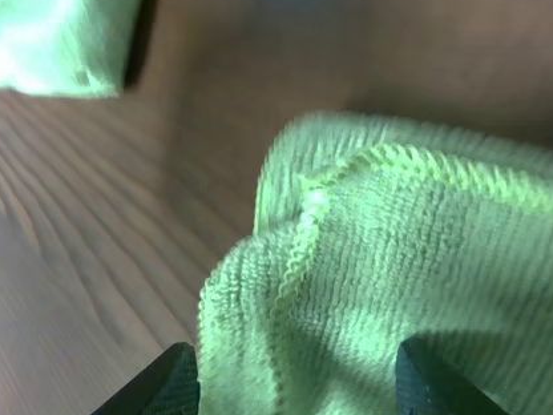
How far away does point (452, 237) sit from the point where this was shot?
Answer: About 10.2 centimetres
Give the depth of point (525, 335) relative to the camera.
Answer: About 9.3 centimetres
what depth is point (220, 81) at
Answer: About 17.6 centimetres
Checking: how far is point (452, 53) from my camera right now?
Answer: About 11.8 centimetres
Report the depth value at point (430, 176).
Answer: About 10.3 centimetres
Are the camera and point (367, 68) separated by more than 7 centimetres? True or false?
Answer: True
